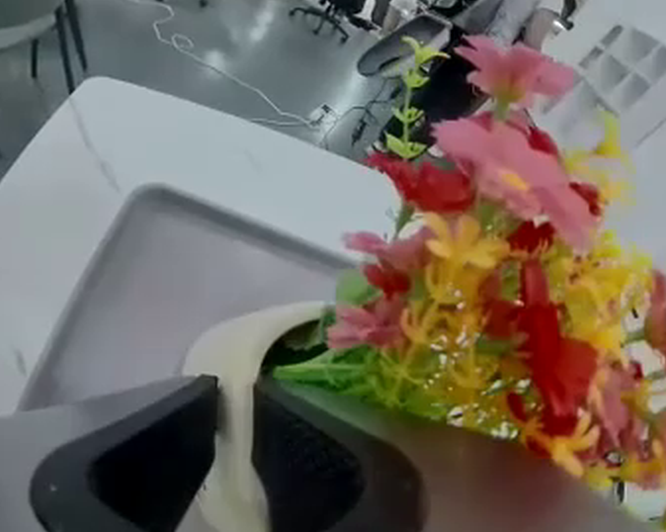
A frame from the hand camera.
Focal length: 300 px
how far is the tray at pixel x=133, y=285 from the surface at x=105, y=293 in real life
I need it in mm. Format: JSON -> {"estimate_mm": 21}
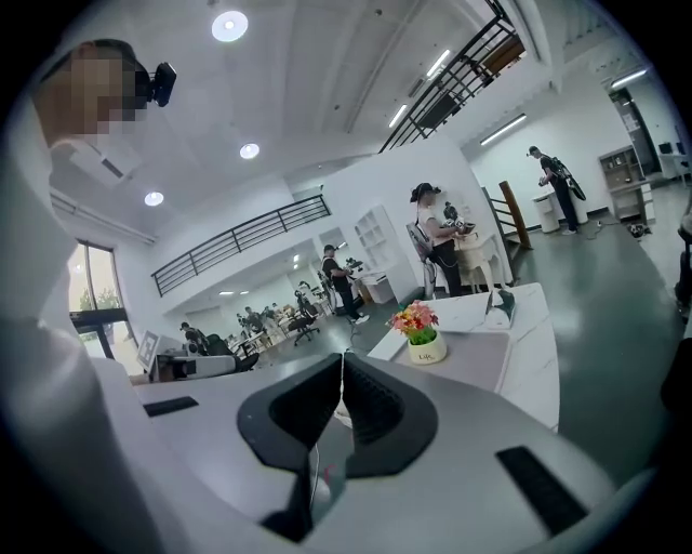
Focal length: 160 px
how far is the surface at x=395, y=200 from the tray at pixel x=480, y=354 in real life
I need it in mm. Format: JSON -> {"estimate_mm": 2766}
